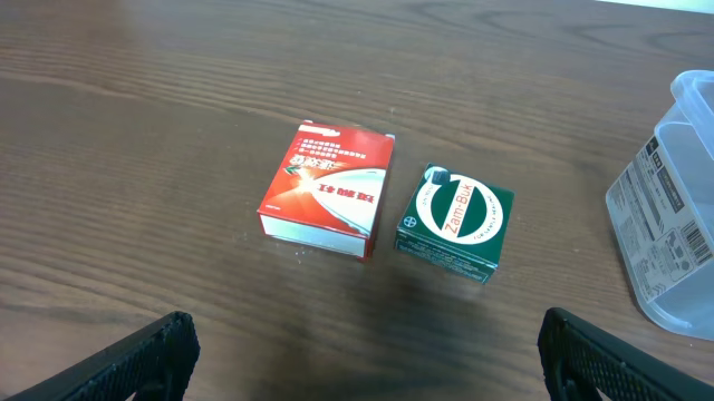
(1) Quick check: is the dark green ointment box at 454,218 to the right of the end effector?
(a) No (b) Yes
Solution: (b)
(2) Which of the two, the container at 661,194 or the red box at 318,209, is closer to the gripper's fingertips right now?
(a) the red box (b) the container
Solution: (a)
